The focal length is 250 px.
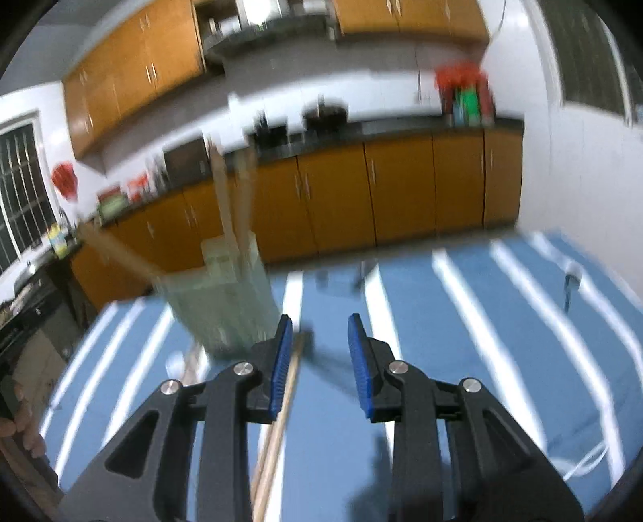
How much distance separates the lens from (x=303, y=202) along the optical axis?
4.673 ft

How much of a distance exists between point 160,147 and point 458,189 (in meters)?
2.40

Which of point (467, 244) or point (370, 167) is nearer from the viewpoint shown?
point (370, 167)

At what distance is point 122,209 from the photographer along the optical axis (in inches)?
59.80

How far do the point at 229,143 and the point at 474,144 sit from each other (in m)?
1.77

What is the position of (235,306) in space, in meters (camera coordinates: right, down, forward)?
(-0.094, 0.050, 0.262)

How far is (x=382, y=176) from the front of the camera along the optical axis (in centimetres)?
133.3

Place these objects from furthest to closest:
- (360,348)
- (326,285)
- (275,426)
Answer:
1. (326,285)
2. (275,426)
3. (360,348)

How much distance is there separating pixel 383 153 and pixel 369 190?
0.791 ft

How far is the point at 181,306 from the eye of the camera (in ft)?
0.86

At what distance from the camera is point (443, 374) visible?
23.4 centimetres

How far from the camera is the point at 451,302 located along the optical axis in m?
0.32

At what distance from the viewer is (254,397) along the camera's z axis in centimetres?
7.1

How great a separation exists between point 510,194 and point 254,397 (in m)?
1.94

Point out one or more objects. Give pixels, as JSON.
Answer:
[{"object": "white wall", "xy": [582, 180]}, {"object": "small utensil", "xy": [570, 281]}]

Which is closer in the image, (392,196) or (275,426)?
(275,426)

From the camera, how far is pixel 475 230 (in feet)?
5.07

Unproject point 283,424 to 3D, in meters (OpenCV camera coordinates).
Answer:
(-0.039, 0.175, 0.223)
